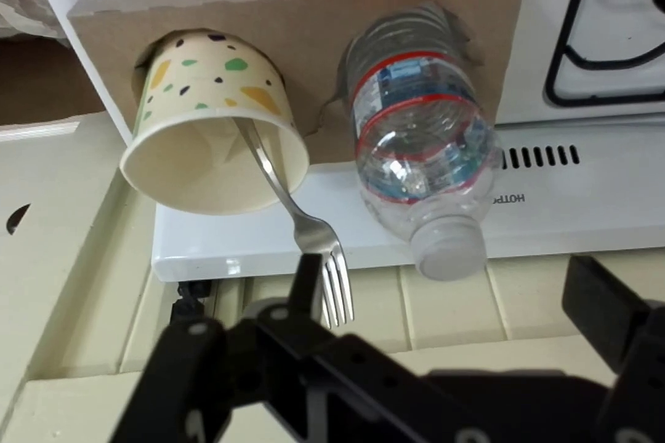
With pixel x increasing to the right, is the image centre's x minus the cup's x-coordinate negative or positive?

Positive

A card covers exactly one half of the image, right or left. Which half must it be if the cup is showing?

Right

